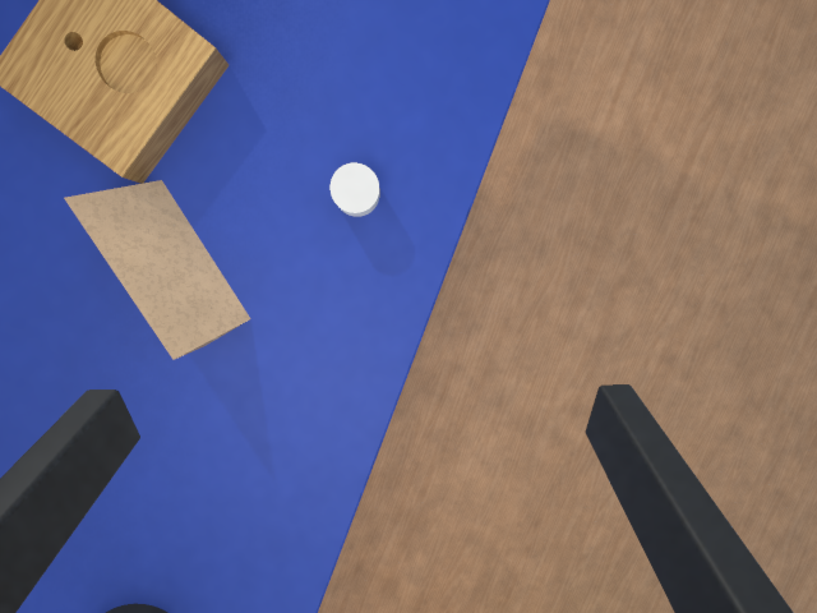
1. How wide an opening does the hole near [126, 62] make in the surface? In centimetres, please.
4
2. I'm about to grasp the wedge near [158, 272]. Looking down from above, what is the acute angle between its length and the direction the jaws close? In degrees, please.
60
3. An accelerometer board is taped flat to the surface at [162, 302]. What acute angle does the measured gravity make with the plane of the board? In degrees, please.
41
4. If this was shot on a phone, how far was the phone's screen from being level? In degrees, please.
6
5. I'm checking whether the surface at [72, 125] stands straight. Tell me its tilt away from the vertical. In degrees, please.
90
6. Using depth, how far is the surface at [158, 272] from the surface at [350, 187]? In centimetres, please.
15
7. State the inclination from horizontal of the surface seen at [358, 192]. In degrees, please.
0
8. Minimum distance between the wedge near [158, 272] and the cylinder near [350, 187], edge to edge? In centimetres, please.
11
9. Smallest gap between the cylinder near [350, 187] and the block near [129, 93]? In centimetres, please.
11
